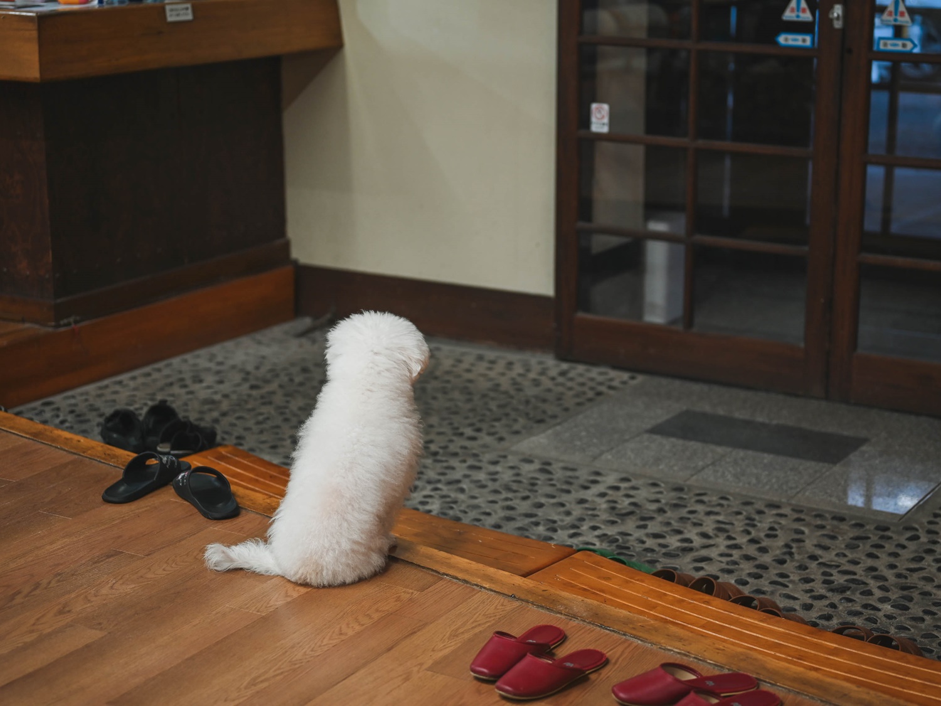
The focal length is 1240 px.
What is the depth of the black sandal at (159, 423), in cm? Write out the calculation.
Edges: (175, 409), (145, 448)
Actual span parallel to the image plane ≈ 15.0 cm
Span in the image = √((175 - 145)² + (448 - 409)²) = 49 px
Depth = focal length · actual span / span in the image = 1240 · 15.0 / 49 = 379.6 cm
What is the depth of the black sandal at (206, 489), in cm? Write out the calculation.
Edges: (183, 471), (237, 515)
Actual span parallel to the image plane ≈ 16.0 cm
Span in the image = √((237 - 183)² + (515 - 471)²) = 70 px
Depth = focal length · actual span / span in the image = 1240 · 16.0 / 70 = 283.4 cm
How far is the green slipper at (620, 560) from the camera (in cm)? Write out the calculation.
Edges: (581, 546), (655, 570)
Actual span parallel to the image plane ≈ 18.1 cm
Span in the image = √((655 - 581)² + (570 - 546)²) = 78 px
Depth = focal length · actual span / span in the image = 1240 · 18.1 / 78 = 287.7 cm
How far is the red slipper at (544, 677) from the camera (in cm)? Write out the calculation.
Edges: (502, 675), (602, 666)
Actual span parallel to the image plane ≈ 16.7 cm
Span in the image = √((602 - 502)² + (675 - 666)²) = 100 px
Depth = focal length · actual span / span in the image = 1240 · 16.7 / 100 = 207.1 cm
